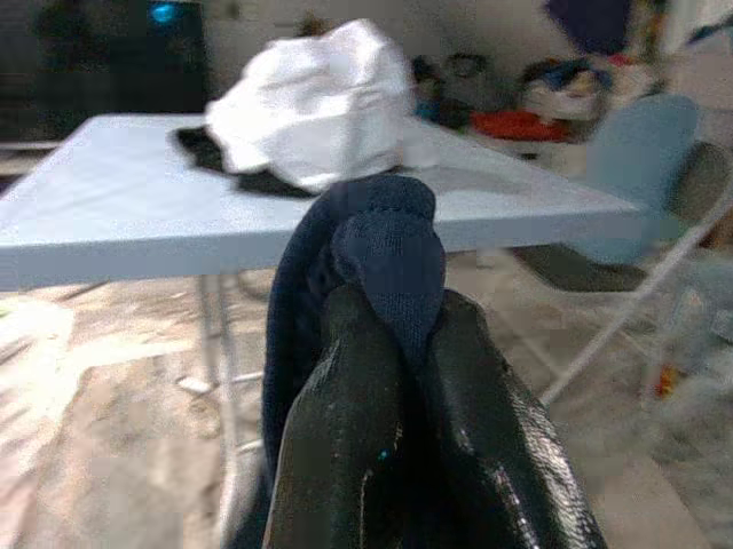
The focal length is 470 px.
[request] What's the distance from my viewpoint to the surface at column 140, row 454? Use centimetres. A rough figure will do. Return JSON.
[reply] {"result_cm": 103}
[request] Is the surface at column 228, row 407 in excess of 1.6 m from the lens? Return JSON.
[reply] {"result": false}
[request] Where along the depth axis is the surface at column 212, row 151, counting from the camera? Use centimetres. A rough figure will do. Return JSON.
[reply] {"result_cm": 66}
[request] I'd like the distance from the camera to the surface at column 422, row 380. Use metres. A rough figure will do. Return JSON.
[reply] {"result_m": 0.07}
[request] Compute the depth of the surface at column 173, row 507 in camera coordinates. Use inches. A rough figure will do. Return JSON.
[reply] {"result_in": 37}
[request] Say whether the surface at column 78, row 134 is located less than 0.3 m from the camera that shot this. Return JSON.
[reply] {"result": false}
